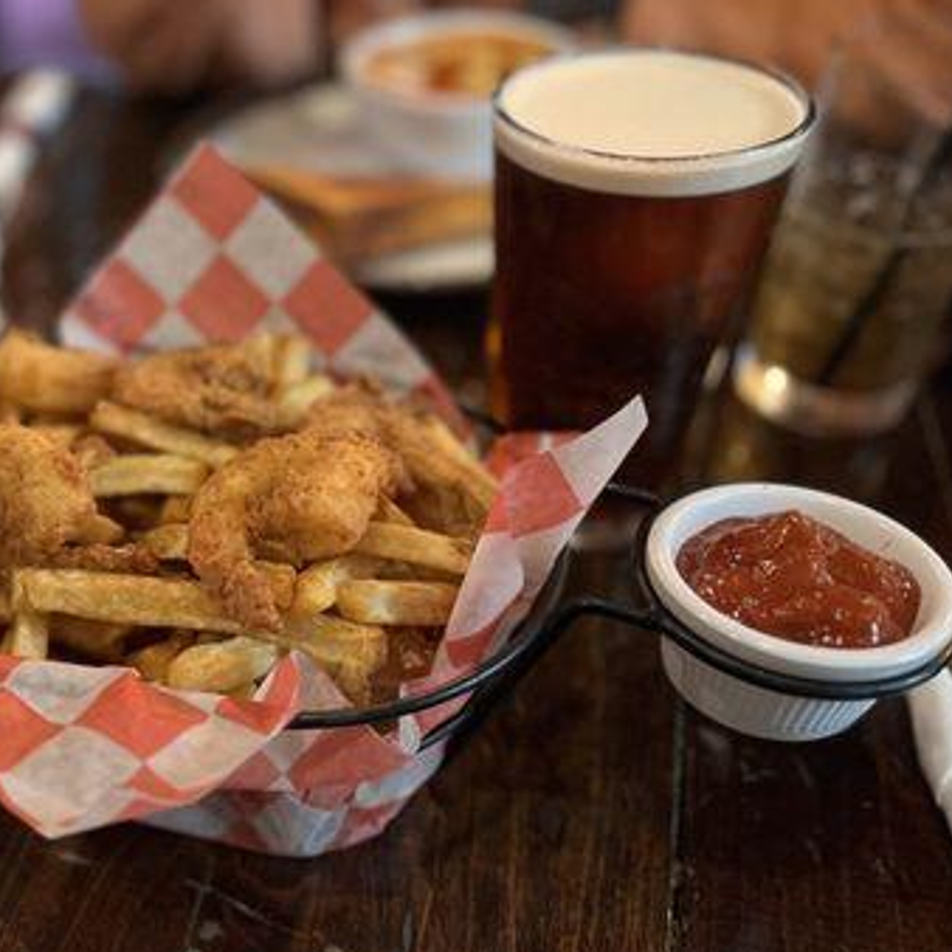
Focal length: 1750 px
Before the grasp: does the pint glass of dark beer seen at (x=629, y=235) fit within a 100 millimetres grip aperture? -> Yes.
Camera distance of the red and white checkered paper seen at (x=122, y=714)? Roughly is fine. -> 406 millimetres.
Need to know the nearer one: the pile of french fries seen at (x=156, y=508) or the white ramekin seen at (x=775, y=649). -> The white ramekin.
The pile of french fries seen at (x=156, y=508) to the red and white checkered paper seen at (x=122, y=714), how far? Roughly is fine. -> 80 millimetres.
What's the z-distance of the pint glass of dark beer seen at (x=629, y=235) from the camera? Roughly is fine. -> 473 millimetres.
